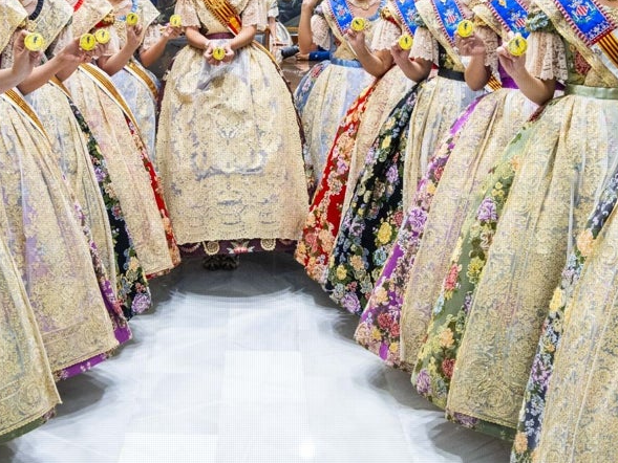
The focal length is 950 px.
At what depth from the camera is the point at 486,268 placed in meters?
2.91

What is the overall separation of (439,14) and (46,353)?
194cm

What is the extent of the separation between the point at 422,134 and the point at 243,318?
1.20 m

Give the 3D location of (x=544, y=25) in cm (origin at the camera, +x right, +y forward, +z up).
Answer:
(68, 279, 60)

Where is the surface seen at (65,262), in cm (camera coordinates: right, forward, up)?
(-86, 329, -11)

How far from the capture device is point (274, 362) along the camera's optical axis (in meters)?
3.82

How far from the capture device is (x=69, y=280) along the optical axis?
3302 millimetres

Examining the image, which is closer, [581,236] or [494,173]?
[581,236]

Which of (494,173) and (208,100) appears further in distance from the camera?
(208,100)

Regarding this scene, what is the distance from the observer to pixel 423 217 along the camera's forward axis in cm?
352

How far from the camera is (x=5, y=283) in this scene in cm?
272

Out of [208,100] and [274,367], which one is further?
[208,100]

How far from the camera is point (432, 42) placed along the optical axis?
381 cm

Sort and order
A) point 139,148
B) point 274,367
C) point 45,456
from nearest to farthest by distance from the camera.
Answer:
1. point 45,456
2. point 274,367
3. point 139,148

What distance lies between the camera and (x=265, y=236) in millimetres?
4792

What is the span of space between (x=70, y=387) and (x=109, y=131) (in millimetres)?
1234

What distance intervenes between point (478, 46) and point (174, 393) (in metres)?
1.67

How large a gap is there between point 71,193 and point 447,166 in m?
1.42

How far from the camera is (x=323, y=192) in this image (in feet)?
15.3

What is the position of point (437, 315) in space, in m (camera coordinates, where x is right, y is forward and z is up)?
(0.41, 3.11, -0.27)

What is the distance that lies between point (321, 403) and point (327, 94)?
2.34 m

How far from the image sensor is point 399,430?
3.27m

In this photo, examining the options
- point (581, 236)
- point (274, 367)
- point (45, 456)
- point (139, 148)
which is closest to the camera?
point (581, 236)
